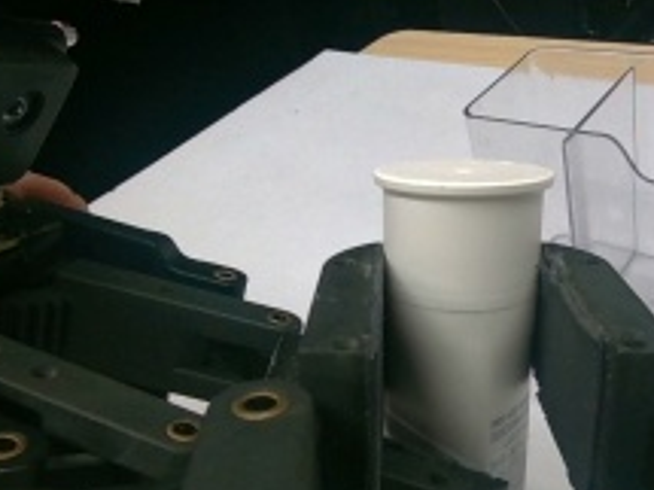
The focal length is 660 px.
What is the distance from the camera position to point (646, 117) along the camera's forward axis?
0.255m

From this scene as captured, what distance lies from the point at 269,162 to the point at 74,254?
1.111ft

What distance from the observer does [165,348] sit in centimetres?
14.1

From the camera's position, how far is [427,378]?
0.297 ft

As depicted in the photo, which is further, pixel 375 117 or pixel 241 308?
pixel 375 117

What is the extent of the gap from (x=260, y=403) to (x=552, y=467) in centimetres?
19.7

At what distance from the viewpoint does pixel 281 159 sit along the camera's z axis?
48.5cm

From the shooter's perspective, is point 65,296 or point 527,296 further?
point 65,296

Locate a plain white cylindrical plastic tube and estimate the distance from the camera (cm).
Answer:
[460,308], 8.7 cm

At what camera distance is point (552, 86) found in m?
0.269

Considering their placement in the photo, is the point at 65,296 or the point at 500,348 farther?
the point at 65,296

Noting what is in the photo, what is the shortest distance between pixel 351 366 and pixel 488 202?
29 millimetres

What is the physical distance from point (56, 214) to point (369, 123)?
1.182 ft

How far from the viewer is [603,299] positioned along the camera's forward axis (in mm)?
79

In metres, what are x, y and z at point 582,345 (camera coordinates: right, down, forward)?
(0.030, 0.012, 0.074)

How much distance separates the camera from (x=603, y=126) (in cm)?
24.0

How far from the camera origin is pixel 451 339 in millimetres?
88

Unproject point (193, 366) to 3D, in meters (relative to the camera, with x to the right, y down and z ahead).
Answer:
(-0.028, 0.026, 0.142)
